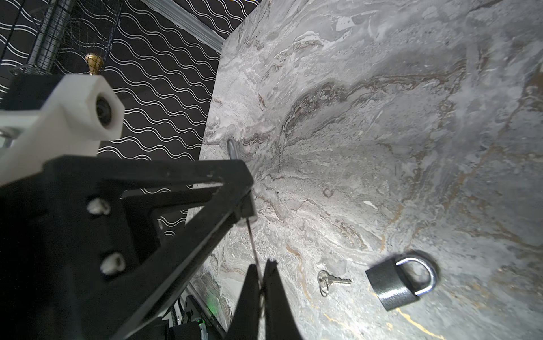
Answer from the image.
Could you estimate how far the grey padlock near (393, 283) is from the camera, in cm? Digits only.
16.3
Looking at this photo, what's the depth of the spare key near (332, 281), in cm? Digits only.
21.3
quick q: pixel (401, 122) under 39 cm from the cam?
Yes.
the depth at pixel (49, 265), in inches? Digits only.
2.4
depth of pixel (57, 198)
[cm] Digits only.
6.6
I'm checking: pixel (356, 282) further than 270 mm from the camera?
No.
